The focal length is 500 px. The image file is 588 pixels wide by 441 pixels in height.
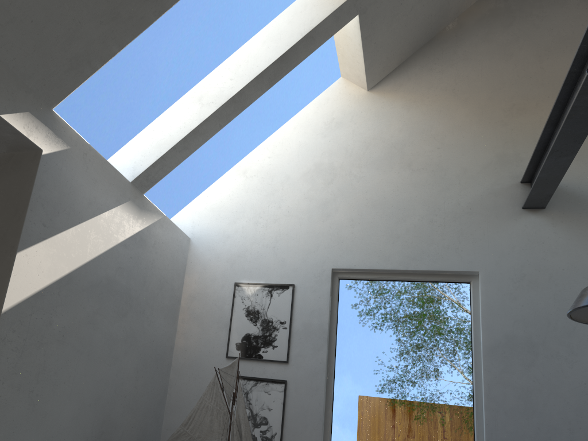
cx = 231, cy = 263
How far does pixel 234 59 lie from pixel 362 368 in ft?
7.41

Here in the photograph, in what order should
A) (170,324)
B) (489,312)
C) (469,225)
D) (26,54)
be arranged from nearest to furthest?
(26,54) → (489,312) → (469,225) → (170,324)

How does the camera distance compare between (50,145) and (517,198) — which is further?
(517,198)

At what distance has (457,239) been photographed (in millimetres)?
3474

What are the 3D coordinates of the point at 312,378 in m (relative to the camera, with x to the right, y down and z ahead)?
(0.55, 0.80, 3.48)

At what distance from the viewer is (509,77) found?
12.3 ft

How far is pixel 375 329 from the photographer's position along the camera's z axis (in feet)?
11.6

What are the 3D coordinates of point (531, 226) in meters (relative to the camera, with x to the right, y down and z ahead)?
(2.00, -0.25, 3.35)

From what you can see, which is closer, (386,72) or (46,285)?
(46,285)

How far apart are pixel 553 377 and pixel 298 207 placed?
202 centimetres

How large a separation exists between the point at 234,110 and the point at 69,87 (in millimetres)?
1173

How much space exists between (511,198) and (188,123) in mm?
2260

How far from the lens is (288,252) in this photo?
384 centimetres

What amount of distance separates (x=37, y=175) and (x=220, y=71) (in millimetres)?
1501

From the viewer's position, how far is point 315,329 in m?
3.59

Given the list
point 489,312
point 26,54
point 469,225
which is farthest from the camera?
point 469,225

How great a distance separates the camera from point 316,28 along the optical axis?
3.22 meters

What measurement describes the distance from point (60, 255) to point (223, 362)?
1.59m

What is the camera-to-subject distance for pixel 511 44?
3811 mm

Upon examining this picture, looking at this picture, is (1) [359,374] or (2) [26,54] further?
(1) [359,374]

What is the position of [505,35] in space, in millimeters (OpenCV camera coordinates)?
(2113, -1745, 3852)

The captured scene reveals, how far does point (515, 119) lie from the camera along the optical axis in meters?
3.62

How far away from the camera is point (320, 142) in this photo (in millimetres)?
4056
